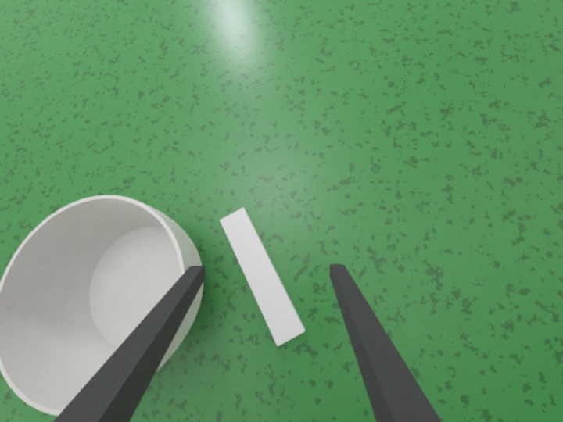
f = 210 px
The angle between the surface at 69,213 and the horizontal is 88°.
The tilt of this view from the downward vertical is 14°.
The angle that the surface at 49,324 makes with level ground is 77°.
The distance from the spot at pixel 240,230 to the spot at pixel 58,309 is 0.125 m.
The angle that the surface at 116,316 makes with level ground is 0°.
